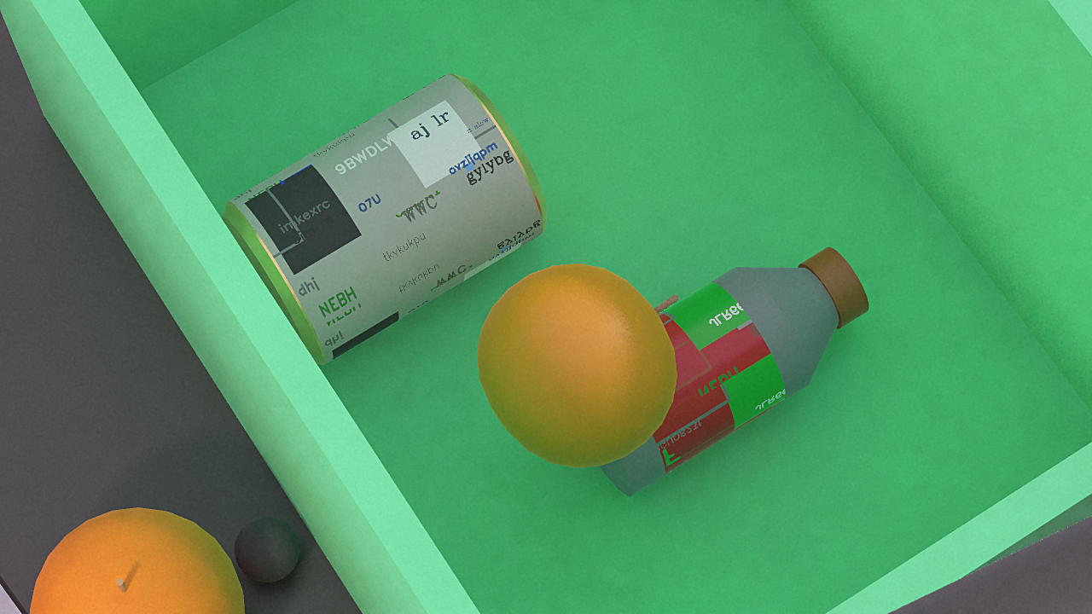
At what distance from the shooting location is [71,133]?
109.9 cm

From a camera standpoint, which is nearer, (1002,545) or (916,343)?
(1002,545)

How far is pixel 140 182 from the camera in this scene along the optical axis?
0.953m

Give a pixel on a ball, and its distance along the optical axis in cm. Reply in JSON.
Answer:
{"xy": [267, 549], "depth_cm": 108.4}

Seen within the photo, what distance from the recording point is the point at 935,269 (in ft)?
3.761

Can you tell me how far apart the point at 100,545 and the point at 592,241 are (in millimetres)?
243

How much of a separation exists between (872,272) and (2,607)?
3.194ft

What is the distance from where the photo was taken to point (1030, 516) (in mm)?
885

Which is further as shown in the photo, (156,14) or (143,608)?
(156,14)

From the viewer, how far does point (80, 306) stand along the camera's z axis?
1.146 meters

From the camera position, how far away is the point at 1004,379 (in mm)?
1130

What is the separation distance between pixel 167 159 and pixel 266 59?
258 millimetres

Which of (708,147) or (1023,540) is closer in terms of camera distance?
(1023,540)

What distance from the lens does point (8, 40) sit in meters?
1.187

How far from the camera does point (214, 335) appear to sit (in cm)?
101.7

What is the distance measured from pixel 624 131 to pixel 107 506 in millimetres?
260

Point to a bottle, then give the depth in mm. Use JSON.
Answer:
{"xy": [742, 355], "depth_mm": 1078}

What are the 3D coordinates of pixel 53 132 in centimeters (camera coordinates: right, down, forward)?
(-20.4, -7.2, 117.3)

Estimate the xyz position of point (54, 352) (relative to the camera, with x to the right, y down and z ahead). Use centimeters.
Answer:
(-19.8, 1.8, 113.9)
